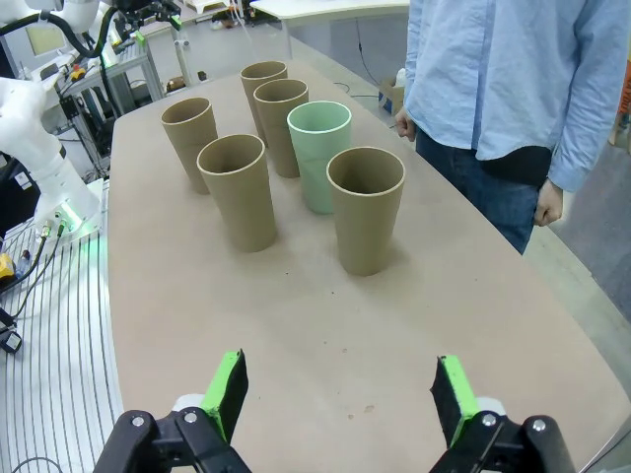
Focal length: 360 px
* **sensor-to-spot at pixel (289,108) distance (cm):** 51
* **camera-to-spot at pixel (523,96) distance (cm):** 50
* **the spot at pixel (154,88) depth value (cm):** 210
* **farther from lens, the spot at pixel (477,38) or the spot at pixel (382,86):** spot at pixel (382,86)
